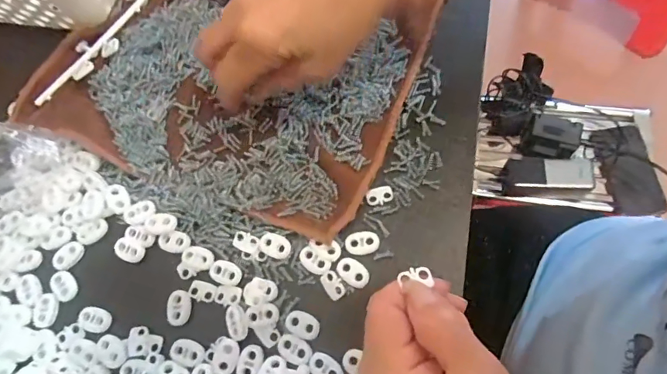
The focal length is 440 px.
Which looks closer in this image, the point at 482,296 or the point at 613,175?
the point at 482,296

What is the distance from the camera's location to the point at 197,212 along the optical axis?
30.8cm

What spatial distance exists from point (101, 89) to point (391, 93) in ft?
0.75

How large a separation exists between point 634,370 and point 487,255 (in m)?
0.28

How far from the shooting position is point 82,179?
1.067ft

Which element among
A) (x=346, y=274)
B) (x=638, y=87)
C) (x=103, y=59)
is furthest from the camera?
(x=638, y=87)

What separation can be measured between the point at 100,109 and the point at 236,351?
21.7 cm

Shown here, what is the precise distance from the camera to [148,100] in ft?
1.14

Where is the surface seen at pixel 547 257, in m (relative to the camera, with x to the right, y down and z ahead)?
(0.205, 0.068, 0.421)

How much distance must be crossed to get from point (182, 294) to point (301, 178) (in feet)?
0.37

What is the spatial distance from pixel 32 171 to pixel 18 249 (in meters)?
0.06

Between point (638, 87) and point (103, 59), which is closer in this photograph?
point (103, 59)

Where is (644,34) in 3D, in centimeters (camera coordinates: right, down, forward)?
(81.0, -39.9, 114.4)

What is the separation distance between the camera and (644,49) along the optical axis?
118.0cm

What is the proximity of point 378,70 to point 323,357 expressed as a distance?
20.8cm

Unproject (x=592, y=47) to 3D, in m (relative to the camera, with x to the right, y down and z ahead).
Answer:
(0.709, -0.382, 1.201)

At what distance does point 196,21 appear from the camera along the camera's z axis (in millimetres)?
364

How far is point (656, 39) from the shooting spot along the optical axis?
114.5 cm

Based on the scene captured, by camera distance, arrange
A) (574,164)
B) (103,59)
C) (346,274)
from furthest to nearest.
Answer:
(574,164)
(103,59)
(346,274)

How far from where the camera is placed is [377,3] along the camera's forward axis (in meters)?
0.24

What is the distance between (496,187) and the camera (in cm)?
75.1

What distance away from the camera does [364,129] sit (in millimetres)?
322

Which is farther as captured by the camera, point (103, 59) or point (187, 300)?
point (103, 59)
